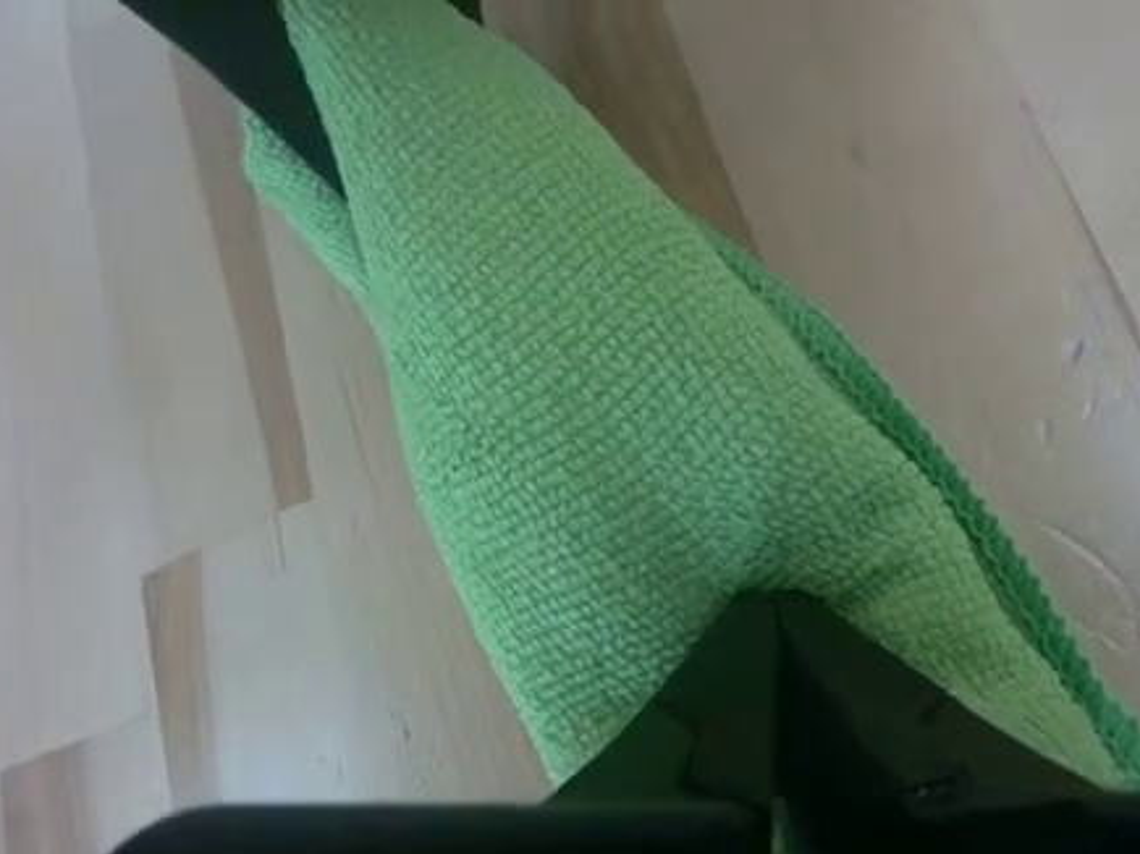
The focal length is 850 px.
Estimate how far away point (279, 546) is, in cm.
15.0
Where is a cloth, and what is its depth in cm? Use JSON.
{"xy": [669, 449], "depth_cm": 10.4}
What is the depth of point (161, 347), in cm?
16.7
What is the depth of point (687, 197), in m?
0.135
